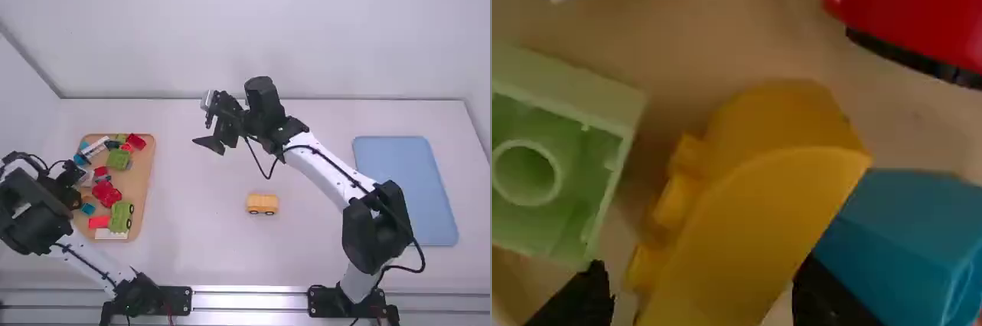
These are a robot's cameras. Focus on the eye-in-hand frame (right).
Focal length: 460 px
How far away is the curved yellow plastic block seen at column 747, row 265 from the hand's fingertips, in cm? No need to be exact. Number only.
2

